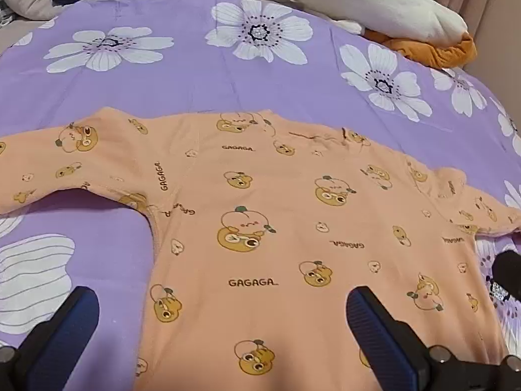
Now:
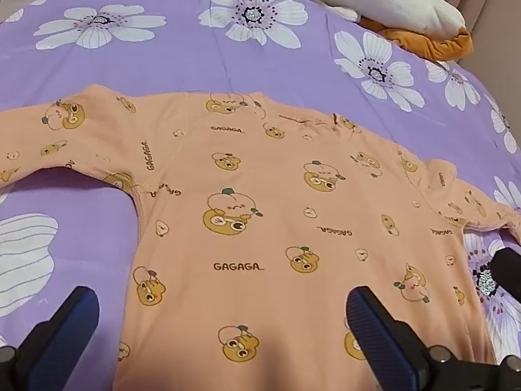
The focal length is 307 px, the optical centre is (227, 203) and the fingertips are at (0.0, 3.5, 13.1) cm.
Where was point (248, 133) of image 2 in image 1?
[258, 151]
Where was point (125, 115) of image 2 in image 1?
[137, 137]
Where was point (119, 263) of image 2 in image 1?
[136, 281]
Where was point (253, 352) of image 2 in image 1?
[269, 365]
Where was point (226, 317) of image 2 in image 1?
[242, 332]
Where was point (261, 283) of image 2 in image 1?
[275, 297]
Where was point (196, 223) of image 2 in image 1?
[210, 241]
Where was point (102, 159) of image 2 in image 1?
[117, 180]
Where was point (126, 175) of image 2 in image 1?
[141, 195]
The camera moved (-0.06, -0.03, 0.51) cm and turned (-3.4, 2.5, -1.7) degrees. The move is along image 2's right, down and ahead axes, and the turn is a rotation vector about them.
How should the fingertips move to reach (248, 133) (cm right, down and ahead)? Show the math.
In image 1: (258, 151)
Lens distortion: small
Without the rotation = (258, 151) rotated by (3.4, -2.5, 1.7) degrees = (247, 133)
Disparity in x = 247 − 248 = -1 px, too small to triangulate
Depth ≈ 31.3 cm
Right of the camera ≈ 2.2 cm
Down from the camera ≈ -7.3 cm
Offset = (right, down, depth) − fingertips = (2.2, -7.3, 31.3) − (0.0, 3.5, 13.1) = (2.2, -10.8, 18.2) cm
Between the fingers? no
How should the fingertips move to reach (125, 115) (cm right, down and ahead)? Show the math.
In image 1: (137, 137)
Lens distortion: small
Without the rotation = (137, 137) rotated by (3.4, -2.5, 1.7) degrees = (123, 114)
Disparity in x = 123 − 125 = -2 px, too small to triangulate
Depth ≈ 27.3 cm
Right of the camera ≈ -9.7 cm
Down from the camera ≈ -8.4 cm
Offset = (right, down, depth) − fingertips = (-9.7, -8.4, 27.3) − (0.0, 3.5, 13.1) = (-9.7, -11.9, 14.2) cm
Between the fingers? no
